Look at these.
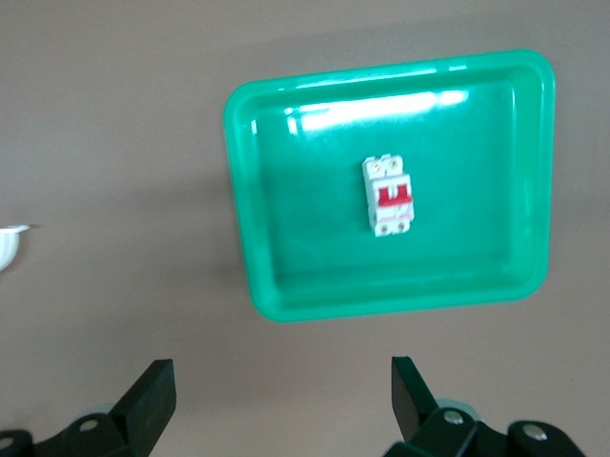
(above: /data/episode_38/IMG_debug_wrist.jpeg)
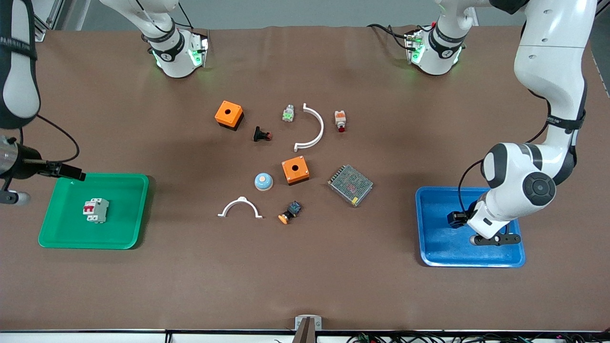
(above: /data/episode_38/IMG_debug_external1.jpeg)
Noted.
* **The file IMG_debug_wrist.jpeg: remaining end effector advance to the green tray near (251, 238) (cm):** 24.7
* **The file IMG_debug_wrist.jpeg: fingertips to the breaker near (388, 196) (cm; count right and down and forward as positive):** 9.0, -7.0, 19.6
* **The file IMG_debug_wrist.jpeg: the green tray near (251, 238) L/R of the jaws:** left
